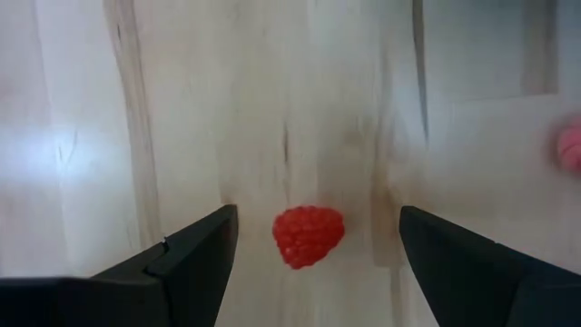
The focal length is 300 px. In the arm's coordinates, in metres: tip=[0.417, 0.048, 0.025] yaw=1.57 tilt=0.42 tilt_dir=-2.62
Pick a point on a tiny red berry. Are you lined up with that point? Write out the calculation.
Tiny red berry: pixel (309, 237)
Spot straight below the gripper: (325, 212)
Gap right in the picture ≈ -0.006 m
Gap up in the picture ≈ -0.010 m
Picture right, in the arm's axes = (cos(yaw), sin(yaw)) = (cos(1.57), sin(1.57)) = (0.001, 1.000)
Picture up, in the arm's axes = (-sin(yaw), cos(yaw)) = (-1.000, 0.001)
Move = gap right × picture right + gap up × picture up = -0.006 × (0.001, 1.000) + (-0.010) × (-1.000, 0.001) = (0.010, -0.006) m
Target = tip + move = (0.417, 0.048) + (0.010, -0.006) = (0.427, 0.042) m
Distance to move = √(0.010² + (-0.006)²) = 0.012 m
Lined up (within 0.02 m)? 0.012 < 0.02, so yes
